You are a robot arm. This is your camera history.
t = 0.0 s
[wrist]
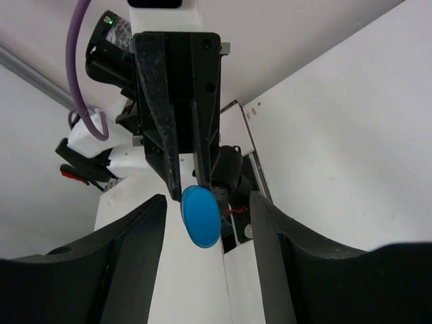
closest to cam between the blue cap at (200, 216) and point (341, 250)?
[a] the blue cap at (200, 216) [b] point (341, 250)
[b] point (341, 250)

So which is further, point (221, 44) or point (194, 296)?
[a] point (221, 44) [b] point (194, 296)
[b] point (194, 296)

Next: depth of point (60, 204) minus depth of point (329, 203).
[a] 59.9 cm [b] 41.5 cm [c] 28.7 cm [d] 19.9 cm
[a] 59.9 cm

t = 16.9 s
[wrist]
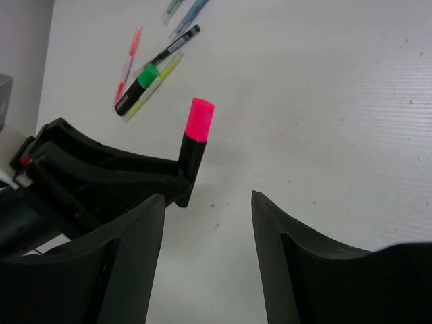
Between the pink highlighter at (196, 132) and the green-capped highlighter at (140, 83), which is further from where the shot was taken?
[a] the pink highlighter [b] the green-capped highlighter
[b] the green-capped highlighter

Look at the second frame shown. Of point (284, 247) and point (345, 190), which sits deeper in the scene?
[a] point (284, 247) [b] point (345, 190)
[b] point (345, 190)

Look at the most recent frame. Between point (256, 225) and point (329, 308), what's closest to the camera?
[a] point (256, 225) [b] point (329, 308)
[b] point (329, 308)

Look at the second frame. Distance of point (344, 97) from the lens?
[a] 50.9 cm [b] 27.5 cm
[b] 27.5 cm

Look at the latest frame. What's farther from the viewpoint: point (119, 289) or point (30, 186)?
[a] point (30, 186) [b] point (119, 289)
[a] point (30, 186)

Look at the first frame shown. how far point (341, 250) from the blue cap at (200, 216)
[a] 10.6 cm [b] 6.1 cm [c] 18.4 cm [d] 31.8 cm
[b] 6.1 cm

